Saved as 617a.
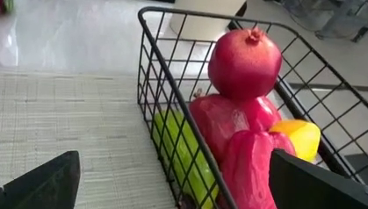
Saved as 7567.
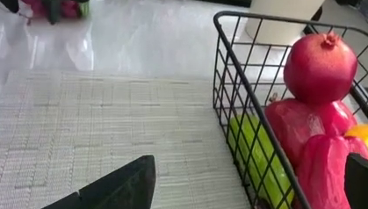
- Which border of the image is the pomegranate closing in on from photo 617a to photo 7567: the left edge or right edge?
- right edge
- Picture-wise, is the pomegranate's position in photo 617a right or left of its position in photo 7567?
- left
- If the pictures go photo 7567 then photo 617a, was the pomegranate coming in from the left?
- no
